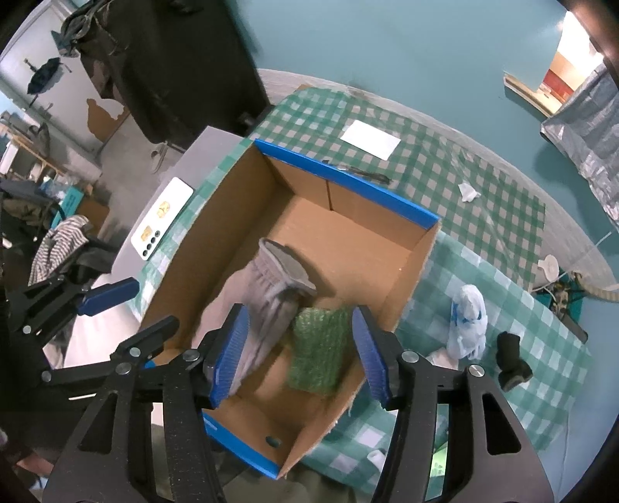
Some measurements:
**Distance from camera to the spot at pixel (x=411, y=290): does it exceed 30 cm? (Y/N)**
N

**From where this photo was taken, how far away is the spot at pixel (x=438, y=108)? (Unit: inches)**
Maybe 23.7 in.

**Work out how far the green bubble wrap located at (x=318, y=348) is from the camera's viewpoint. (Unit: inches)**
Roughly 10.5 in.

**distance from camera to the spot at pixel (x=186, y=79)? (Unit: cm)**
Somewhere near 67.3 cm.

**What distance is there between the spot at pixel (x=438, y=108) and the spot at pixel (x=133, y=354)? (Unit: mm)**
It comes to 930 mm.

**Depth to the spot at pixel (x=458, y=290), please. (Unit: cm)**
Depth: 27.2 cm.

